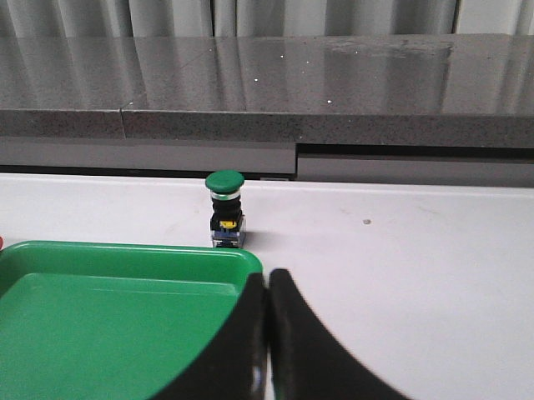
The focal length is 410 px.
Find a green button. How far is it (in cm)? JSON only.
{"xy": [227, 181], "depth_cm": 39.2}
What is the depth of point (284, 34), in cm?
99.3
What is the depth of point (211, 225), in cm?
41.0
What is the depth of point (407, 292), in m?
0.363
